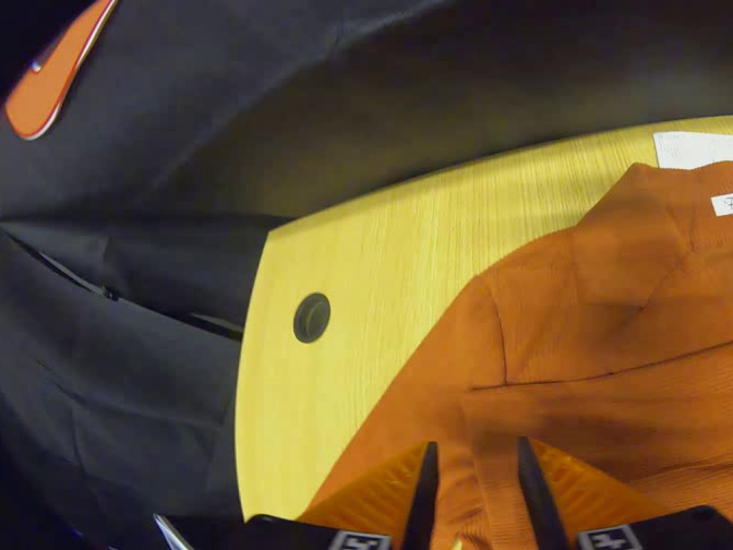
Estimate the camera's range to pixel (650, 312).
A) 14.3 cm
B) 9.9 cm
C) 6.9 cm
D) 20.6 cm
A) 14.3 cm
Using depth, how far is pixel (273, 284) from pixel (677, 310)?
A) 19.9 cm
B) 37.8 cm
C) 71.7 cm
B) 37.8 cm
Can you tell if pixel (593, 525) is more than 3 cm away from the camera?
A) No
B) Yes
B) Yes
What's the z-distance of pixel (658, 293) from the camera?
A) 14.3 cm
B) 25.9 cm
A) 14.3 cm
Which is more close to camera, pixel (571, 236) or pixel (273, 284)?
A) pixel (273, 284)
B) pixel (571, 236)
B) pixel (571, 236)
